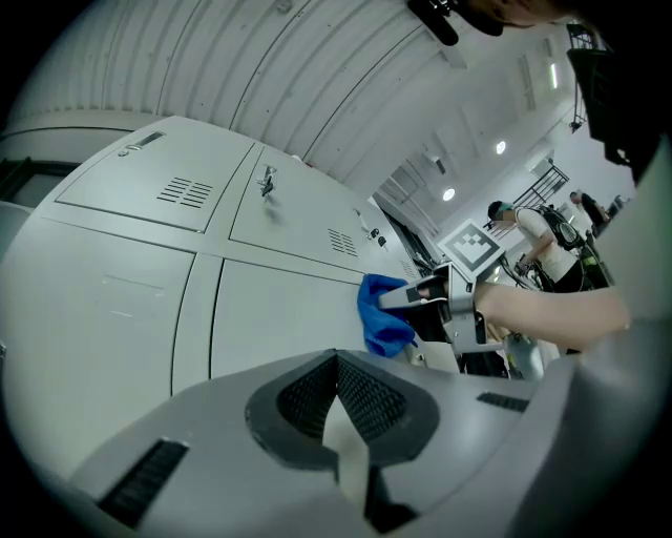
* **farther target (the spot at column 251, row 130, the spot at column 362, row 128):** spot at column 362, row 128
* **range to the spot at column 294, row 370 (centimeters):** 8
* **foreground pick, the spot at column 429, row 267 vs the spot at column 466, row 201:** spot at column 429, row 267
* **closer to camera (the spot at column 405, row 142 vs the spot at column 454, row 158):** spot at column 405, row 142
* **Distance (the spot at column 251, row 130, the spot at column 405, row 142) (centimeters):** 142
